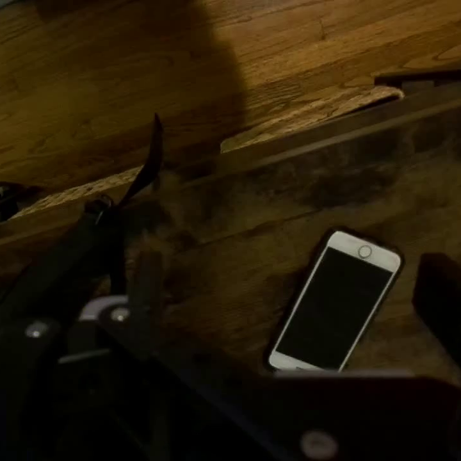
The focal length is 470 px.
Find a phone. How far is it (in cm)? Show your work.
Position in the image: (335, 301)
Edge pixels: (297, 291), (367, 327)
Size in the image = sqrt((367 - 297)^2 + (327 - 291)^2) = 79 px
Actual size: about 6.8 cm
Depth = focal length * actual size / size in the image = 470 * 6.8 / 79 = 40.5 cm
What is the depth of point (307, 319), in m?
0.404
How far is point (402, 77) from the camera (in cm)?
90.6
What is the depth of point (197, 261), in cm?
40.1
